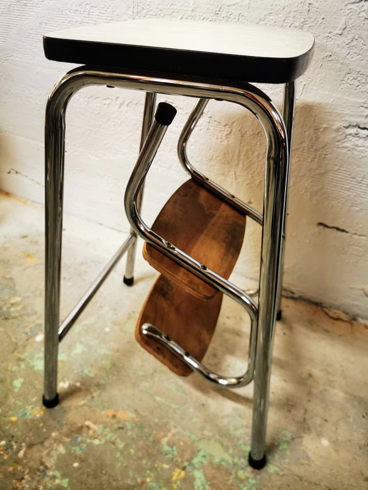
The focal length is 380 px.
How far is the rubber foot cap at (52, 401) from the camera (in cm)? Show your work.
Opposite edges: (42, 400), (59, 400)
True size ≈ 3.3 cm
Size in the image = 59 - 42 = 17 px
Distance from the camera = focal length * true size / size in the image = 380 * 3.3 / 17 = 73.8 cm
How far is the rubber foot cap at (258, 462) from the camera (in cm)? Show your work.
Opposite edges: (248, 460), (266, 460)
True size ≈ 3.2 cm
Size in the image = 266 - 248 = 18 px
Distance from the camera = focal length * true size / size in the image = 380 * 3.2 / 18 = 67.6 cm
